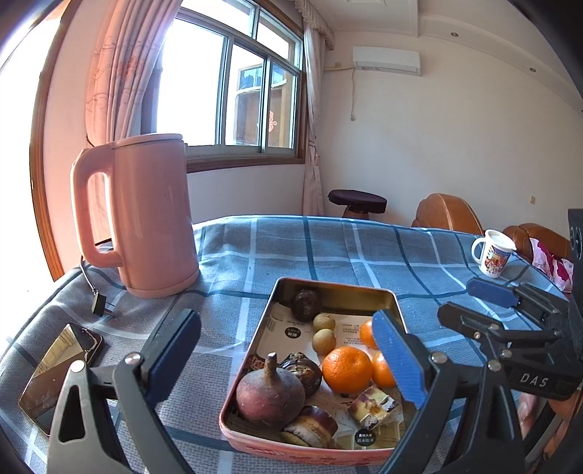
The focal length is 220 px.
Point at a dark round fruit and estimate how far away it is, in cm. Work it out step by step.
Location: (306, 304)
Edges: (294, 317), (317, 292)
Apparent span = √((317 − 294)² + (317 − 292)²) = 34 px
Real span ≈ 4.2 cm
Depth = focal length × real span ÷ apparent span = 220 × 4.2 ÷ 34 = 27.2 cm
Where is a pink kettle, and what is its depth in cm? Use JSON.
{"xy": [146, 218], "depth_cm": 25.9}
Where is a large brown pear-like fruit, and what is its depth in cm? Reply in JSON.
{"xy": [270, 396], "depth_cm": 12.4}
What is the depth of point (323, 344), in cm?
21.7
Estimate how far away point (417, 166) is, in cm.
205.7
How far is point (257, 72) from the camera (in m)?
1.44
